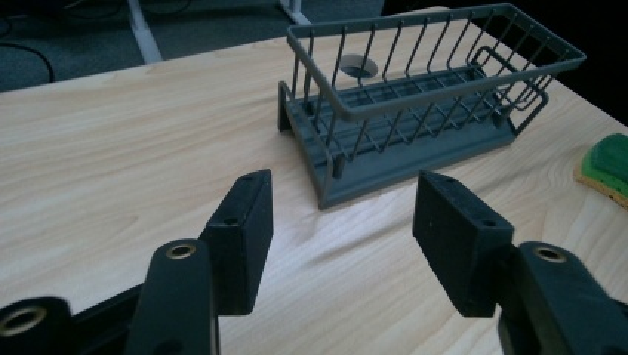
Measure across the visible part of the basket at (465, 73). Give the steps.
Physical size: about 25.4 cm
Opposite edges: (279, 127), (550, 32)
Size in pixels = sqrt((550 - 279)^2 + (127 - 32)^2) = 287 px
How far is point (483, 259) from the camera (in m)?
0.072
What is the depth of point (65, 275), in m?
0.204
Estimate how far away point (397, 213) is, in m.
0.269
